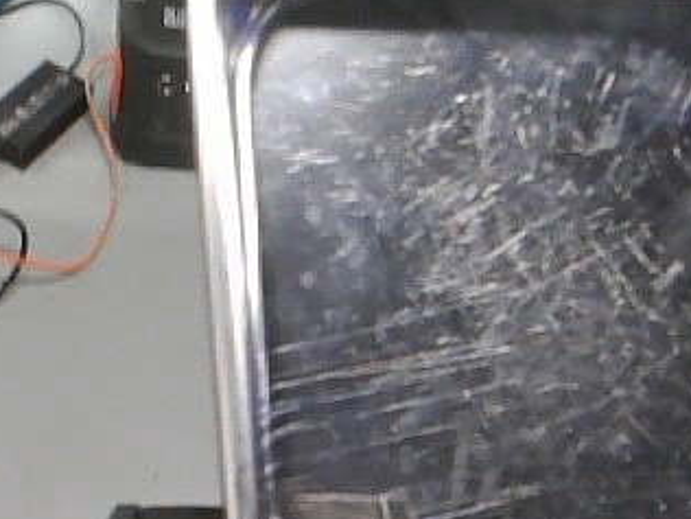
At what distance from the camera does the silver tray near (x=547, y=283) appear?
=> About 15.4 centimeters.
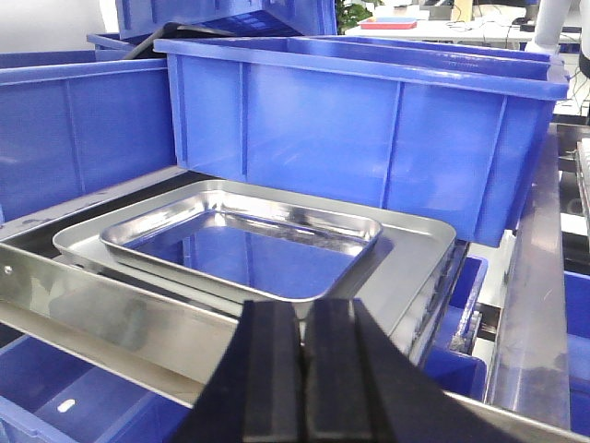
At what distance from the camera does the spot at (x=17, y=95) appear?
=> About 48.3 centimeters.
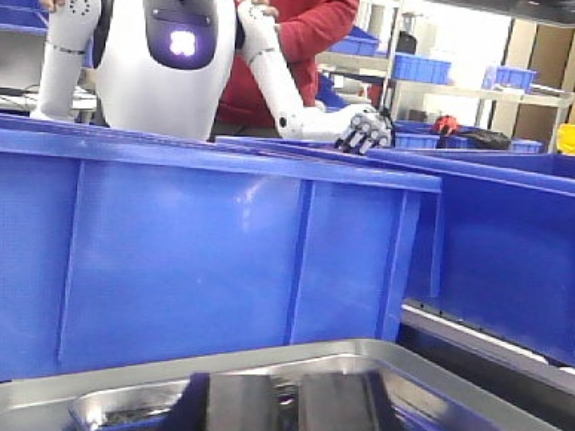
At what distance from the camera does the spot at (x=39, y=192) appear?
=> About 48.6 centimeters.
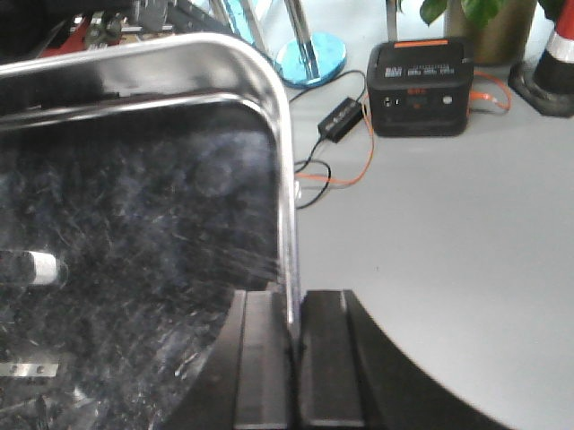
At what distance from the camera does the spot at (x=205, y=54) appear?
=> About 17.9 centimeters.
